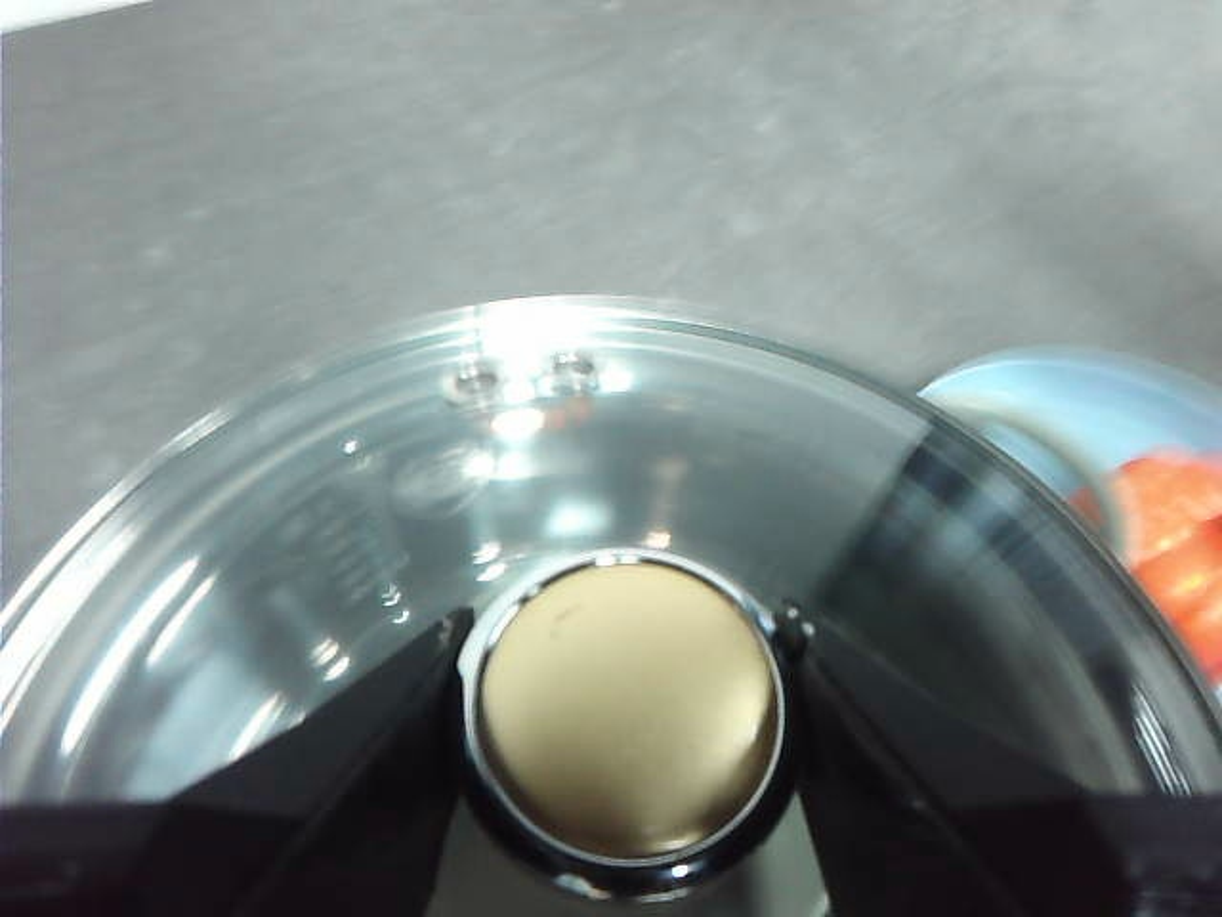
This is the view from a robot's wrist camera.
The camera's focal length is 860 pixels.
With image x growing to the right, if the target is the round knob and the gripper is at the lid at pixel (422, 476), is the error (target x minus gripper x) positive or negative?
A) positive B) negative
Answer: A
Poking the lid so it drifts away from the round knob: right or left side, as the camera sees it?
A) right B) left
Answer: A
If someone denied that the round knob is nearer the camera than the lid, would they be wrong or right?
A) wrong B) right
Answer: A
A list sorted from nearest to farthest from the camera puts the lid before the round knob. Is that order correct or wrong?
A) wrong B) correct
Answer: A
